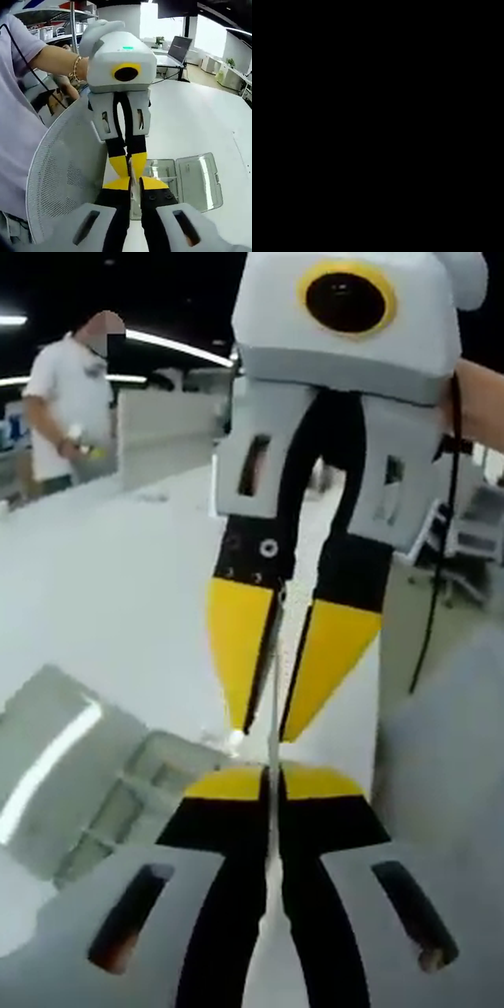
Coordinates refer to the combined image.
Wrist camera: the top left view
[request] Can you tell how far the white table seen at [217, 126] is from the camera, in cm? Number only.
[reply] 40.3
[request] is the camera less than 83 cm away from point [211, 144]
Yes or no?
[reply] Yes.
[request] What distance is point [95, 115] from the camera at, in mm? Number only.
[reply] 130
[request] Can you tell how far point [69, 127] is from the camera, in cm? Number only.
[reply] 27.4
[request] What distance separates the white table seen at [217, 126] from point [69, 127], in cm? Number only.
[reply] 61.6
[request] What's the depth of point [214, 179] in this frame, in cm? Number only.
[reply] 19.4
